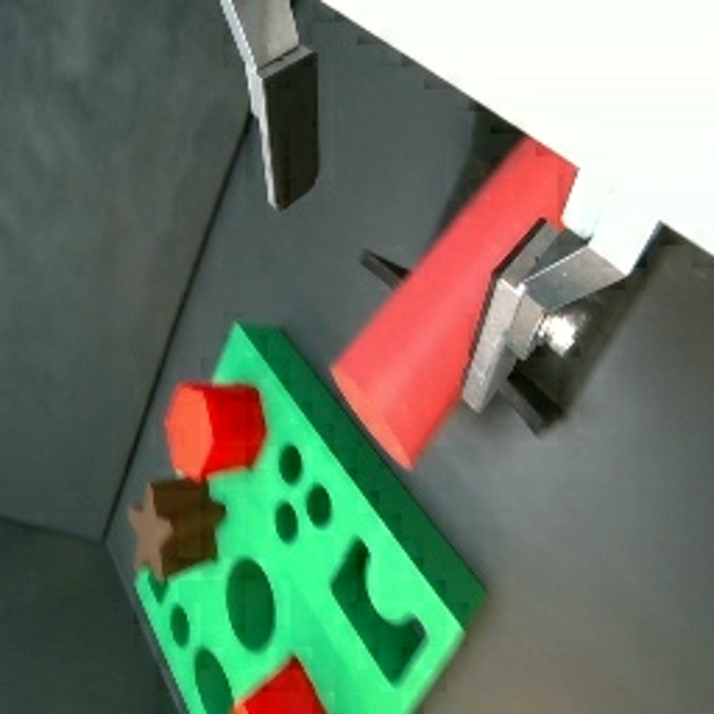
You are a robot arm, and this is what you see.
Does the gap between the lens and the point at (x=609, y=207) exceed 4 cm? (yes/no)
Yes
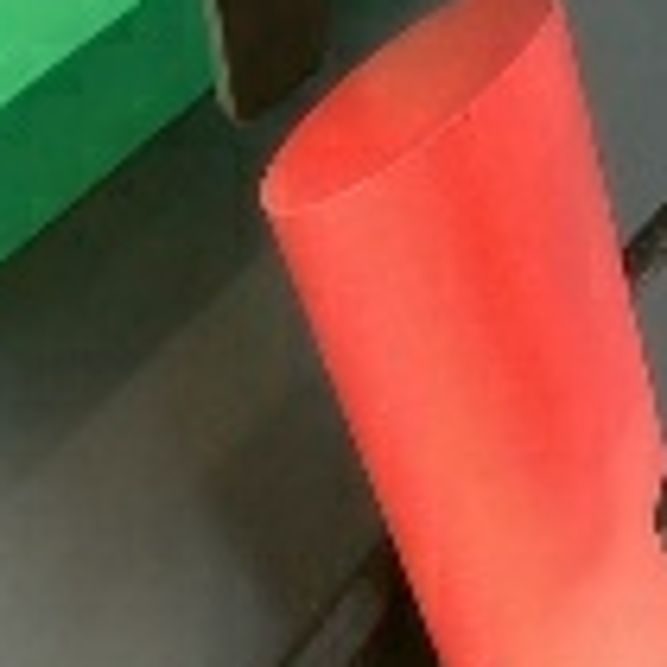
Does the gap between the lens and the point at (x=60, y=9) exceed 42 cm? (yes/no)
No
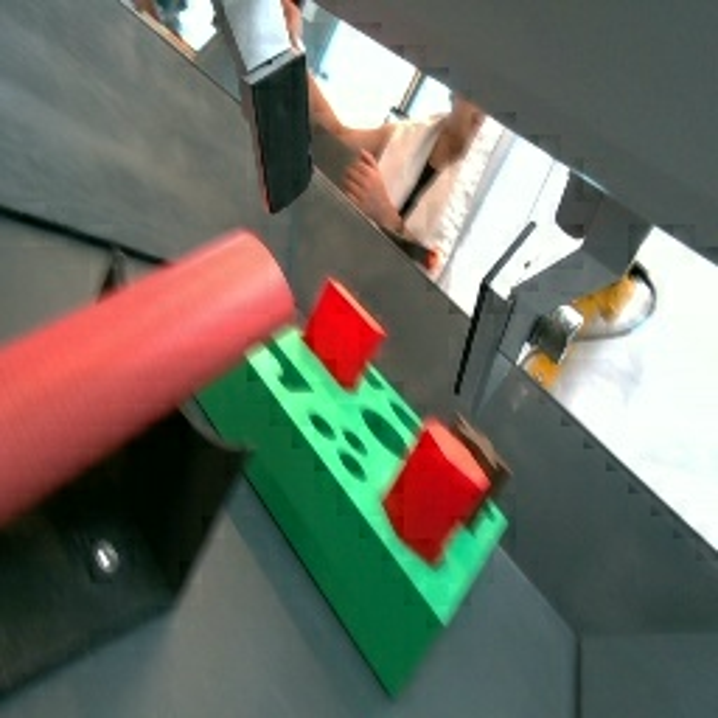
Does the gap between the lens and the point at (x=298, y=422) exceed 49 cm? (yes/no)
No
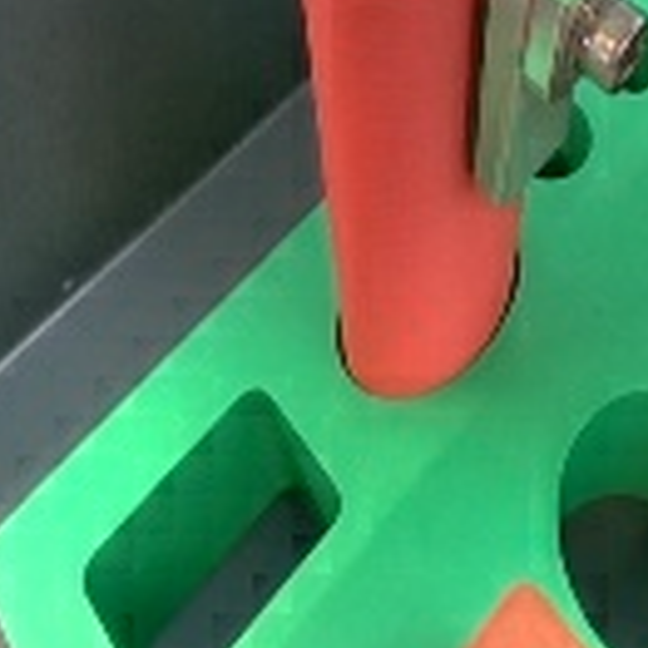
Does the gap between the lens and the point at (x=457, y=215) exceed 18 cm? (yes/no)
No
